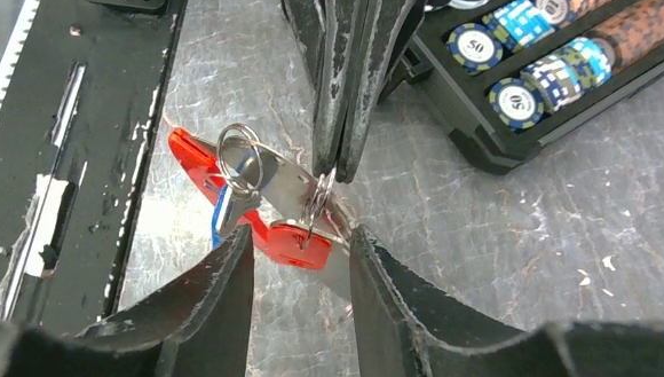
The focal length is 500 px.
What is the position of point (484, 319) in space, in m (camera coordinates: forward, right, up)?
(0.083, 0.025, -0.021)

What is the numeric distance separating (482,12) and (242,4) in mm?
199

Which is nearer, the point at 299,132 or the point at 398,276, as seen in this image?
the point at 398,276

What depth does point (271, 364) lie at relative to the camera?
327 millimetres

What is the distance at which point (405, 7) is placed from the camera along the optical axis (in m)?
0.13

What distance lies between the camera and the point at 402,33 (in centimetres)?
17.2

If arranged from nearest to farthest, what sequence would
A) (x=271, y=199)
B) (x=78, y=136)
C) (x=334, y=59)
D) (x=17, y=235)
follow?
(x=334, y=59) < (x=271, y=199) < (x=17, y=235) < (x=78, y=136)

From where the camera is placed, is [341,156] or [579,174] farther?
[579,174]

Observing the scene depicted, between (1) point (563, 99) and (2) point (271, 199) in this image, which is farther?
(1) point (563, 99)

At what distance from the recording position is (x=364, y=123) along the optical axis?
134 millimetres

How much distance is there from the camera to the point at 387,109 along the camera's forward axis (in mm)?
404

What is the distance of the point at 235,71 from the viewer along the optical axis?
15.72 inches

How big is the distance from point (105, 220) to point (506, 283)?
291 millimetres

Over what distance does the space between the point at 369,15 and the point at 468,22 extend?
0.28 meters

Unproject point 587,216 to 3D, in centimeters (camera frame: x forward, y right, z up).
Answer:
(39.2, 19.7, -2.1)

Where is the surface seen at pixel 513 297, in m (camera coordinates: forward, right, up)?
(0.362, 0.129, -0.078)

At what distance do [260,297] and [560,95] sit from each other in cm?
25.1

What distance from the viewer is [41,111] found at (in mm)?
364

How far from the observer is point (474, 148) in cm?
36.6

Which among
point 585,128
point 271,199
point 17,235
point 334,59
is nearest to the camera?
point 334,59

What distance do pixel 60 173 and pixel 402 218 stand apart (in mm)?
254

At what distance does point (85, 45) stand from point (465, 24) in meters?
0.30

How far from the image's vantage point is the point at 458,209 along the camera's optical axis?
381mm
